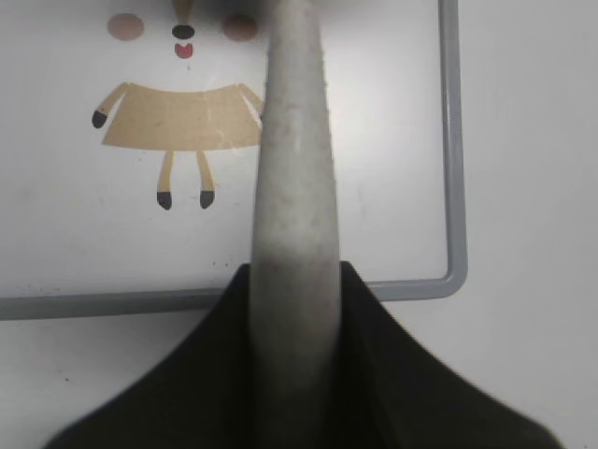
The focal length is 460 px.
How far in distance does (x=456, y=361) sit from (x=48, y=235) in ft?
0.549

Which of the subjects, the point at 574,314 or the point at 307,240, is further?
the point at 574,314

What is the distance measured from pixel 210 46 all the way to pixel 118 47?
0.035m

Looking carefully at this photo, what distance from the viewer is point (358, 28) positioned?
18.2 centimetres

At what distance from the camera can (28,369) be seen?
0.583ft

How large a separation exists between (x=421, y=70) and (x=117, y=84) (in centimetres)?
11.8

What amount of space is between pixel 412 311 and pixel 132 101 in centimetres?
13.8

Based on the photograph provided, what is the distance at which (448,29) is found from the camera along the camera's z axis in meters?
0.184

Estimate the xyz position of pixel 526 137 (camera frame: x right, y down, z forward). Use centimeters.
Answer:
(9.3, -2.9, 19.1)

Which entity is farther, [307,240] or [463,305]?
[463,305]

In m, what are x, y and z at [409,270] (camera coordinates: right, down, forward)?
(0.043, 0.025, 0.181)

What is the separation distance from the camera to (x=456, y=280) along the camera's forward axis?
0.598 feet

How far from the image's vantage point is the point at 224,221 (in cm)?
17.7

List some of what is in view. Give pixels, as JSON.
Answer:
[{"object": "handle", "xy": [294, 151]}]

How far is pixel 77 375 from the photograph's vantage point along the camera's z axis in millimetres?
179

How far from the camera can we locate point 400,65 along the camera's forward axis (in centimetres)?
18.3

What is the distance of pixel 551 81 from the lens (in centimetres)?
19.1
